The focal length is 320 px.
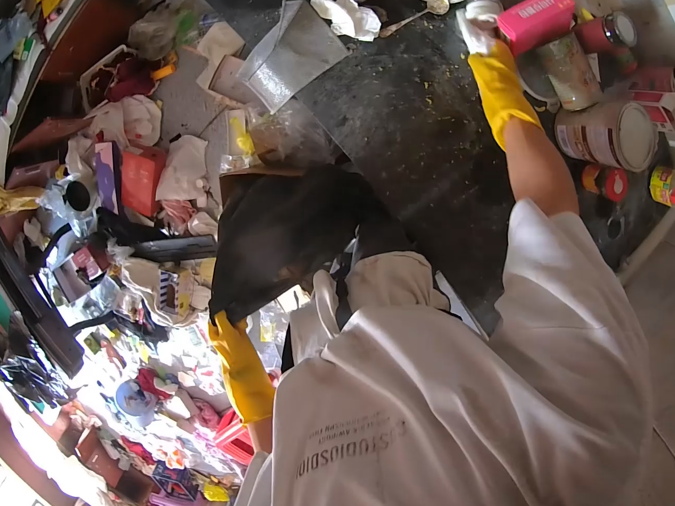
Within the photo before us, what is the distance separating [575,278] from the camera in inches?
6.71

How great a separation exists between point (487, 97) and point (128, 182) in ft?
4.65

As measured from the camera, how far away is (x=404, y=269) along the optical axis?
469 mm

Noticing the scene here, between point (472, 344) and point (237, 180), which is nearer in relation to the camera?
point (472, 344)

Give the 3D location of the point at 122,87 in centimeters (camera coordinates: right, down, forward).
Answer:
(-96.6, -72.6, 103.6)

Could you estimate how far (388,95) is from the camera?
20.59 inches

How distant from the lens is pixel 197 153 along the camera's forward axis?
129.4cm

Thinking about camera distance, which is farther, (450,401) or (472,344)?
(472,344)

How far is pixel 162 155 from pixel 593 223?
4.996 feet

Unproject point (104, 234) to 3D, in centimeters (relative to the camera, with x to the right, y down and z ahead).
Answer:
(-117.9, -8.5, 129.8)

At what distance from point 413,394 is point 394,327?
0.270 ft

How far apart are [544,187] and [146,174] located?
4.611 ft

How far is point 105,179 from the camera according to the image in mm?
1154

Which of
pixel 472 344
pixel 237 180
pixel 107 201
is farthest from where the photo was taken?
pixel 107 201

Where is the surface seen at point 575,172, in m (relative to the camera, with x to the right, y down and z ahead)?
(0.529, -0.178, 0.549)

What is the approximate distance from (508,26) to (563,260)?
446 mm

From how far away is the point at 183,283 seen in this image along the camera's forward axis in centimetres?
141.5

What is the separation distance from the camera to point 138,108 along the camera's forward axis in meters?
1.14

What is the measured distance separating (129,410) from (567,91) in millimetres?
2580

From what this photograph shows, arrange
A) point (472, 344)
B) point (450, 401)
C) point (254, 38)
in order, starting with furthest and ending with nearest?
point (254, 38)
point (472, 344)
point (450, 401)

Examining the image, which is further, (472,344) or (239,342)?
(239,342)

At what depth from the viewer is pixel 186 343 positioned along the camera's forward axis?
5.587 feet

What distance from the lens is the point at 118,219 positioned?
1258mm
